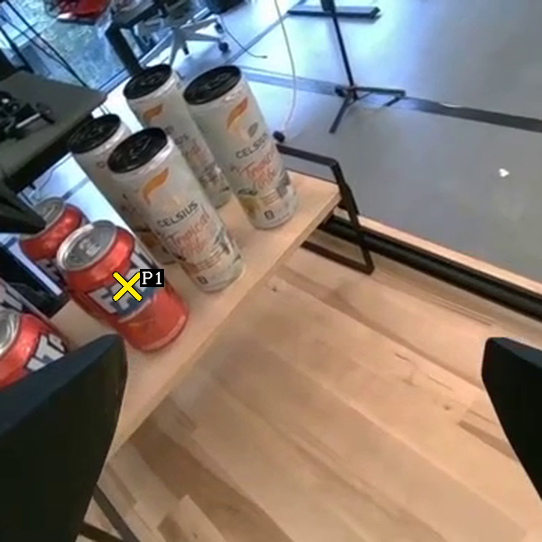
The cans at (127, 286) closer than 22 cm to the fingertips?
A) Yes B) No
B
